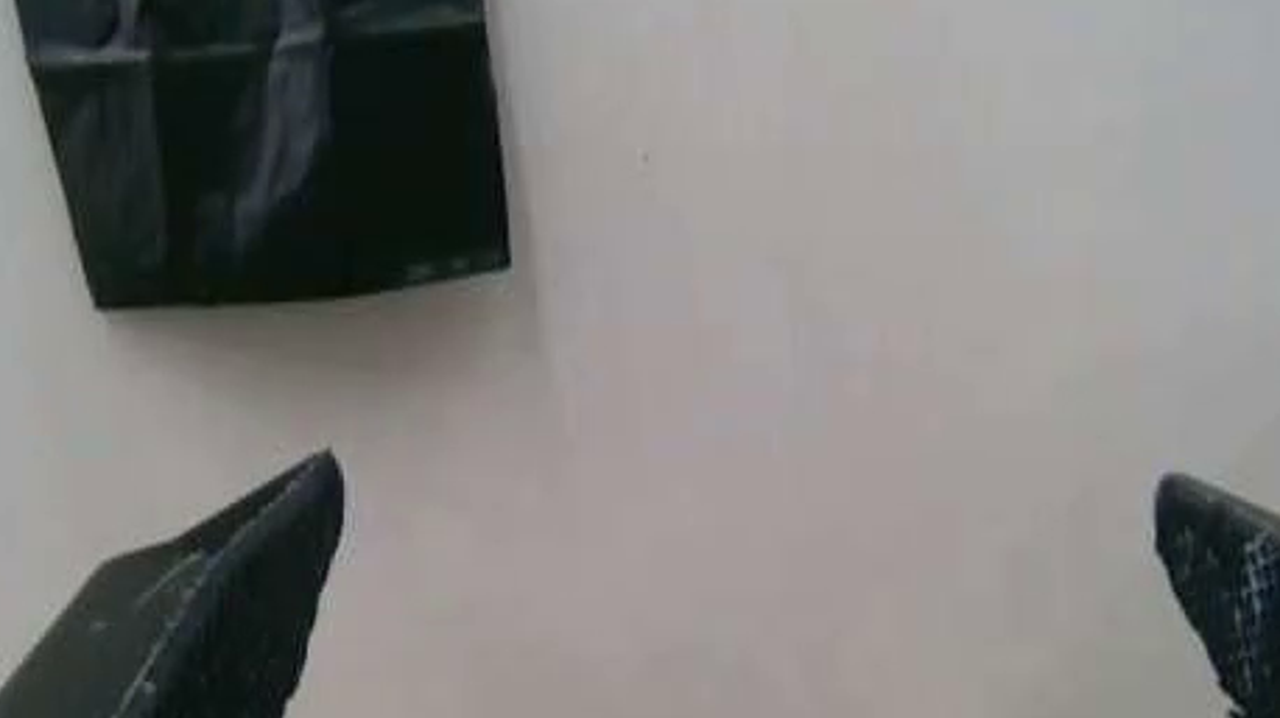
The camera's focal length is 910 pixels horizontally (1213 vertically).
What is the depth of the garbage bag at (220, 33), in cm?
58.8
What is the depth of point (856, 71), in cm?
57.1
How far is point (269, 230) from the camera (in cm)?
57.0
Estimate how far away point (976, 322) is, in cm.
61.7
